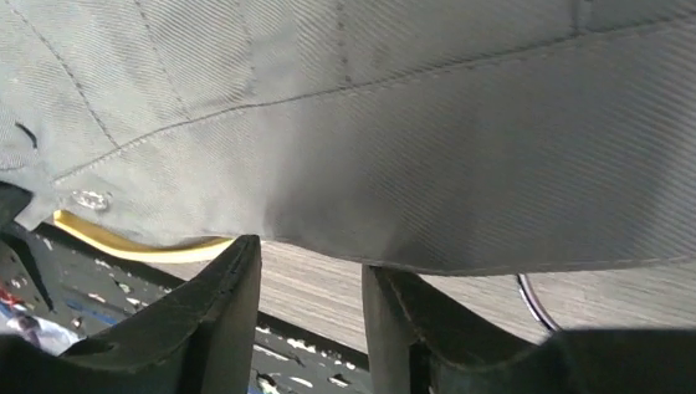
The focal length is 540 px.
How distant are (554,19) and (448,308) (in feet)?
0.166

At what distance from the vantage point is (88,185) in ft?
0.663

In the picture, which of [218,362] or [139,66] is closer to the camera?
[218,362]

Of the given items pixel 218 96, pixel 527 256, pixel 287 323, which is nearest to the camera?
pixel 527 256

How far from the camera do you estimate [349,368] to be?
0.238 meters

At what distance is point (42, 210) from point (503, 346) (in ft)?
0.773

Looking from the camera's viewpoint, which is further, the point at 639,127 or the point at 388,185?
the point at 388,185

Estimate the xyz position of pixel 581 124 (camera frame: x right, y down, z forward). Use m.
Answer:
(0.040, -0.012, 0.094)

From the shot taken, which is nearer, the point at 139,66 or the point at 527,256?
the point at 527,256

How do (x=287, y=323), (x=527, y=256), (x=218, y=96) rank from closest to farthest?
(x=527, y=256)
(x=218, y=96)
(x=287, y=323)

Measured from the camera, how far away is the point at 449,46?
3.82 inches

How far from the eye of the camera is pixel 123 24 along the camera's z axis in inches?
5.36

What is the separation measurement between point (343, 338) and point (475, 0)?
0.550 feet

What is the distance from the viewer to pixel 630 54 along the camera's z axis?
0.275 feet

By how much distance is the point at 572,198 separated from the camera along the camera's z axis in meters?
0.102

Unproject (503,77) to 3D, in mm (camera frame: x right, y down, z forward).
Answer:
(27, -21, 96)

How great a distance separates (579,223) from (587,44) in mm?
34

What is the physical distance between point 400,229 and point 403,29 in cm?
4.8

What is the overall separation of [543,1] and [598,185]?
0.112ft

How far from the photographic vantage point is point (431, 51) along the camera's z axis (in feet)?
0.325

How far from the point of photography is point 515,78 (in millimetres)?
95

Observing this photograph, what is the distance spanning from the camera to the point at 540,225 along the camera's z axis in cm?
10.8

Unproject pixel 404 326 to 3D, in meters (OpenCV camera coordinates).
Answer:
(0.009, 0.020, 0.086)
